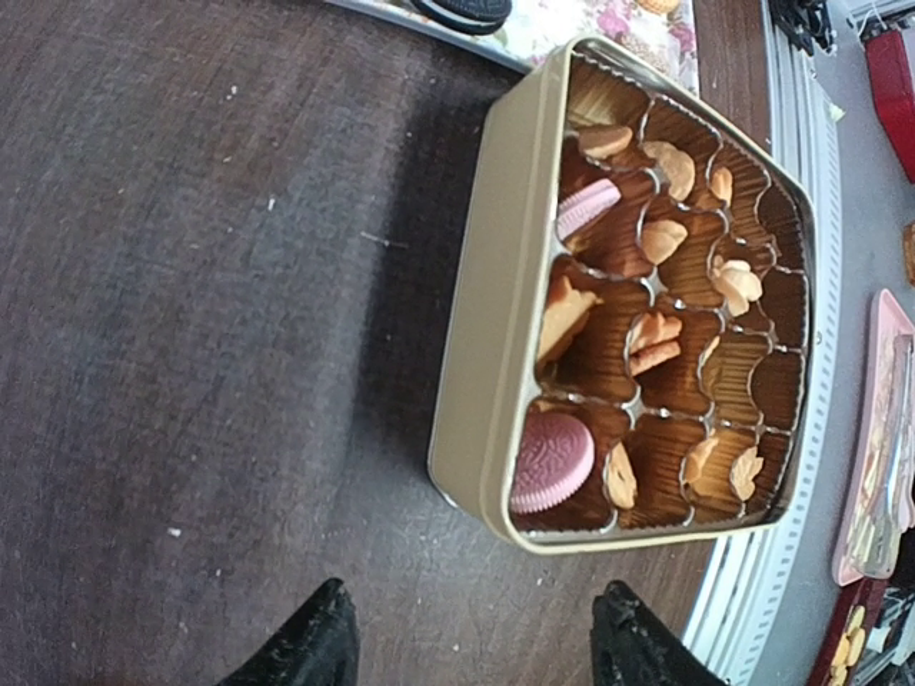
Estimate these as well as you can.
Q1. How far is the pink cookie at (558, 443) from the fingertips along the camera's axes (x right, y down, z forward)? Express x, y, z in inches as the signed offset from the fingertips to it.
A1. (1.2, -0.9, 2.8)

